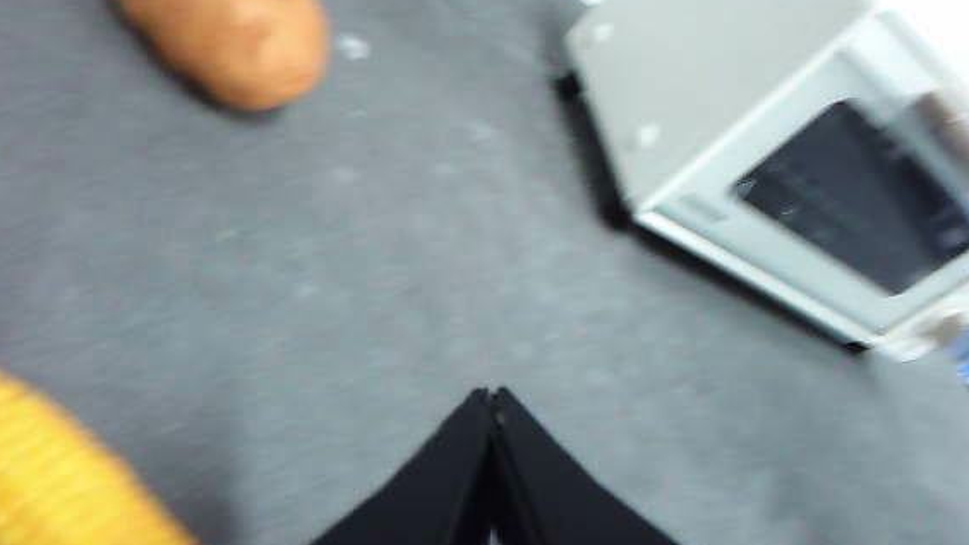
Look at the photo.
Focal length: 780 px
To get the tool pointing straight at the potato at x=223, y=9, which way do I go and by how much? Answer in inches. A rough figure will do. Answer: left: 4, up: 2
Can you see if the oven at x=803, y=136 is left of the fingertips? (yes/no) Answer: No
What is the forward (approach-axis) distance from the jaw tips to the potato at x=223, y=9? Answer in inches. A rough figure will do. Answer: 8
